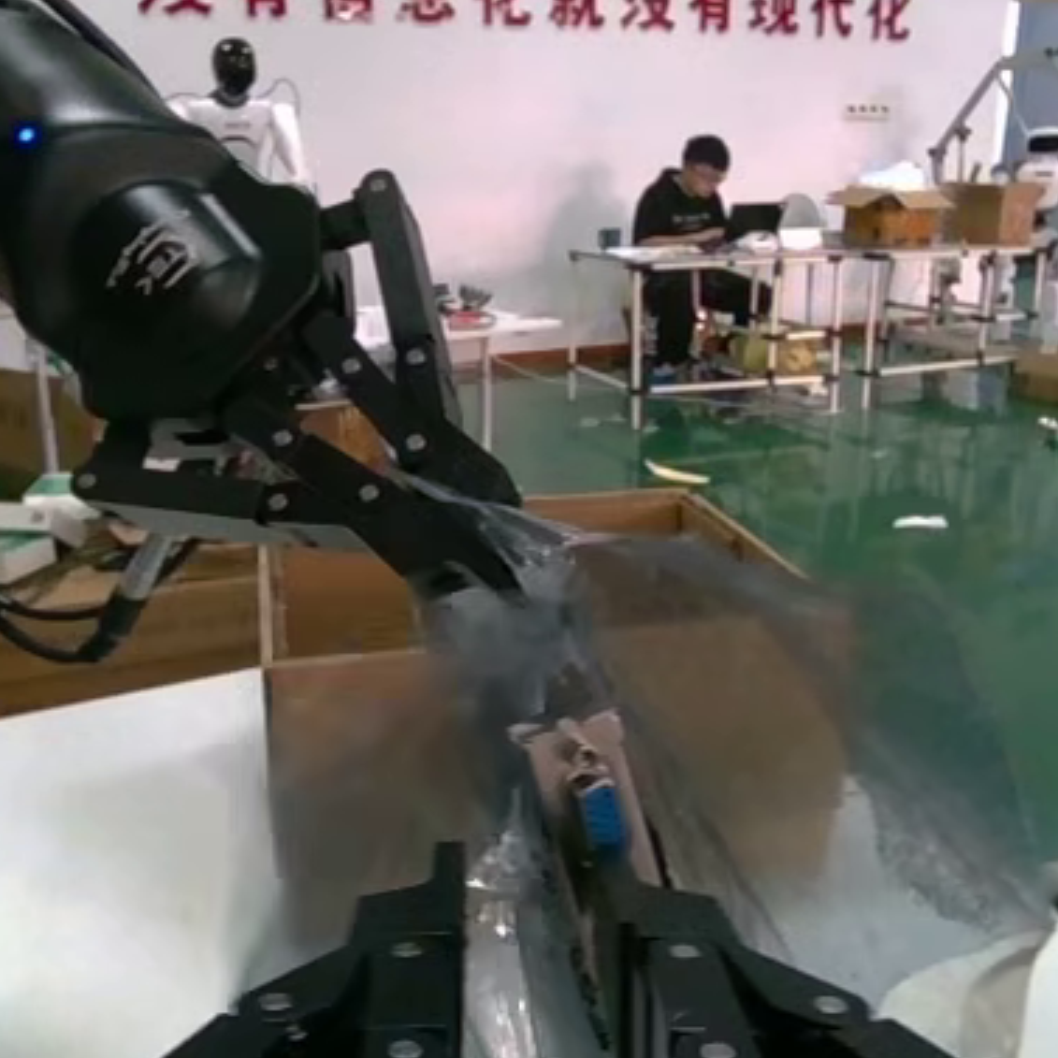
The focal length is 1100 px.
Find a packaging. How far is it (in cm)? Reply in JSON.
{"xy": [885, 220], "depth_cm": 467.5}
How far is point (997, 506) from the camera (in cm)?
358.5
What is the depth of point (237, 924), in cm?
60.6
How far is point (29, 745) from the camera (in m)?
0.799
